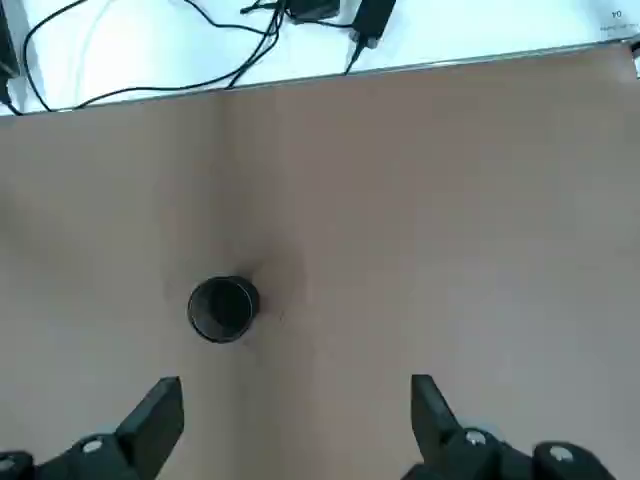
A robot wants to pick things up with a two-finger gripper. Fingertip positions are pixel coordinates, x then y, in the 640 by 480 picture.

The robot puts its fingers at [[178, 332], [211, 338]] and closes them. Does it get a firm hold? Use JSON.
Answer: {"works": false, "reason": "finger_hits_object"}

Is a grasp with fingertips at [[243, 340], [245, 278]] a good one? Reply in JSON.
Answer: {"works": true}

